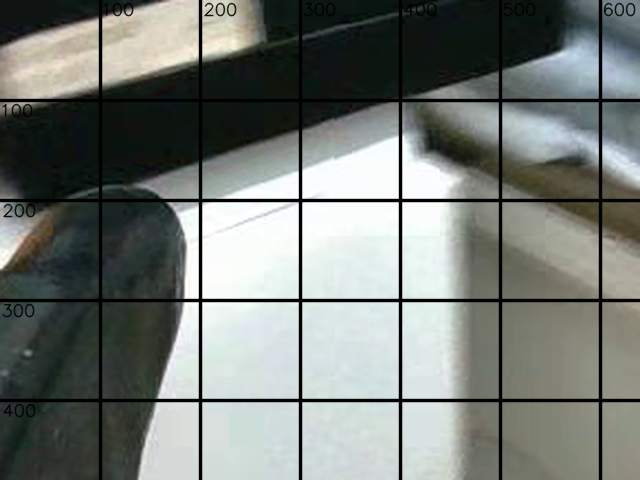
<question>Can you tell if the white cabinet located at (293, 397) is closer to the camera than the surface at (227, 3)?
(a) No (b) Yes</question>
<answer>a</answer>
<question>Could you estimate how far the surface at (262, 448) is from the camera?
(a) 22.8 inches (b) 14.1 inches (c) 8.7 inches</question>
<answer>b</answer>
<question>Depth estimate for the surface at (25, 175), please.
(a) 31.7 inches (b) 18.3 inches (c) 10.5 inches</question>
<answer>c</answer>
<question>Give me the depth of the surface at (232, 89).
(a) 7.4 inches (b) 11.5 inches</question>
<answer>b</answer>
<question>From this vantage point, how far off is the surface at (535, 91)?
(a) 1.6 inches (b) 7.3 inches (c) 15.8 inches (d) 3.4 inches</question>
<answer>c</answer>
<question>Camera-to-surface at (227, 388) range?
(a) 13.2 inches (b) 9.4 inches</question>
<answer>a</answer>
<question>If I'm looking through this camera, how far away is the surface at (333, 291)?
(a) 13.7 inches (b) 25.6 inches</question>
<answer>a</answer>
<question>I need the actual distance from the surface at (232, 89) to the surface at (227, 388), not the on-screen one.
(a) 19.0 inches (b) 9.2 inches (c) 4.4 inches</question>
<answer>c</answer>
